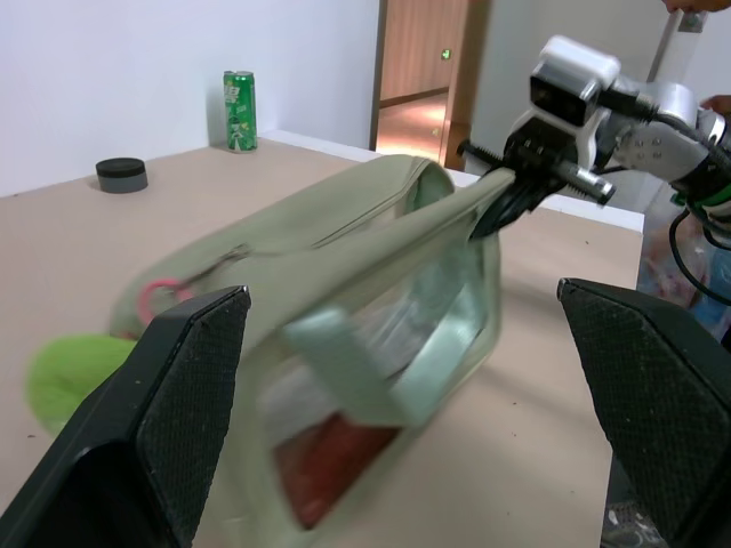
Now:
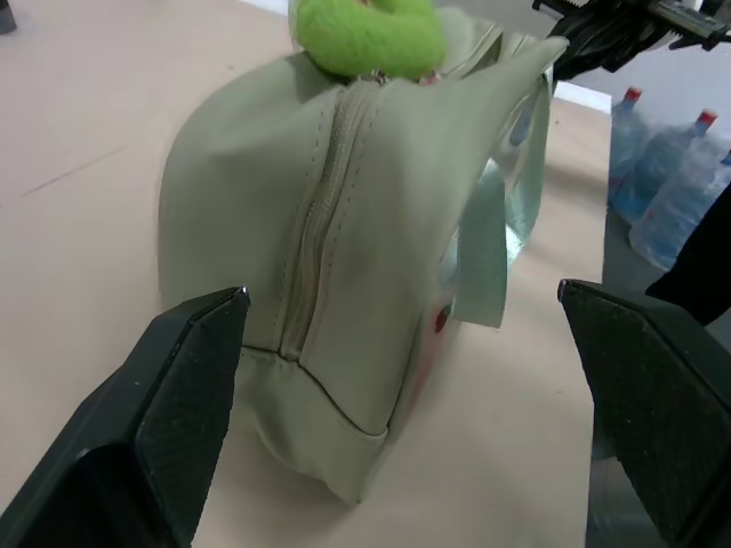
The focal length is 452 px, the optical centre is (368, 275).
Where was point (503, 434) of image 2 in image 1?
[514, 525]
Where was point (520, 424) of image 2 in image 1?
[531, 517]
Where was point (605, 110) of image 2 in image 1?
[638, 229]
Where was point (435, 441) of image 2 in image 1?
[453, 526]
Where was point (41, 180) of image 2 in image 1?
hidden
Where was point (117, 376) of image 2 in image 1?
on the gripper
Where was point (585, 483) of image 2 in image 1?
out of view
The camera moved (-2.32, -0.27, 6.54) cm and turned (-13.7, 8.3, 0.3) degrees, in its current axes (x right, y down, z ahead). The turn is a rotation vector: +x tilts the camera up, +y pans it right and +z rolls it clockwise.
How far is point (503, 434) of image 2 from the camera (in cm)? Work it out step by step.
Match in image 1: (514, 525)
Lens distortion: small
Without the rotation = (514, 525) rotated by (13.7, -8.3, -0.3) degrees = (435, 392)
Parallax in x = 435 - 503 = -68 px
Pixels from centre = 435 - 368 = 67 px
Depth = (focal length * move right - pixels from centre * move ahead) / parallax = (452 * (-2.32) - 67 * 6.54) / (-68) = (-1048.64 - 438.18) / (-68) = -1486.82 / (-68) = 21.9 cm
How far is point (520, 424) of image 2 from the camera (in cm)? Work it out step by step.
Match in image 1: (531, 517)
Lens distortion: small
Without the rotation = (531, 517) rotated by (13.7, -8.3, -0.3) degrees = (450, 385)
Parallax in x = 450 - 520 = -70 px
Pixels from centre = 450 - 368 = 82 px
Depth = (focal length * move right - pixels from centre * move ahead) / parallax = (452 * (-2.32) - 82 * 6.54) / (-70) = (-1048.64 - 536.28) / (-70) = -1584.92 / (-70) = 22.6 cm
